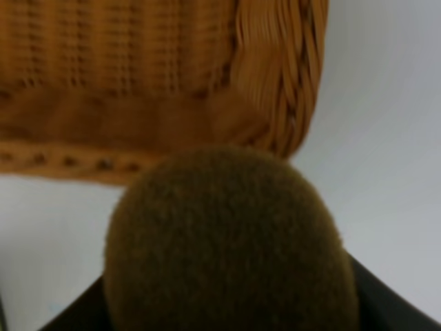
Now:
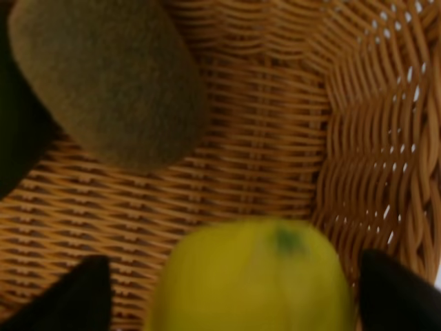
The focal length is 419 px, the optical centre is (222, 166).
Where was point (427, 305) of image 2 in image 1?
on the gripper
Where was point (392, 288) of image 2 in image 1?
on the gripper
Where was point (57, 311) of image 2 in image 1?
on the gripper
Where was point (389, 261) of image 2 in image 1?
on the gripper
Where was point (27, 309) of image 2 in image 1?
on the gripper
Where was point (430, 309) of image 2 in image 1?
on the gripper
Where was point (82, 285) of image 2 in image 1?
on the gripper
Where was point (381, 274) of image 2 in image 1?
on the gripper
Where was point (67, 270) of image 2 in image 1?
on the gripper
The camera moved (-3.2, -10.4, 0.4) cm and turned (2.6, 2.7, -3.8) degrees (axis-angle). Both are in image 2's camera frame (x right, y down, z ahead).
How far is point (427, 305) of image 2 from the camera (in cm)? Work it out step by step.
Same point in image 1: it moves with the camera, so can't triangulate
Depth by eye: about 9.4 cm
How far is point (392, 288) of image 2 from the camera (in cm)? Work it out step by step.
Same point in image 1: it moves with the camera, so can't triangulate
Depth by eye: about 11.0 cm
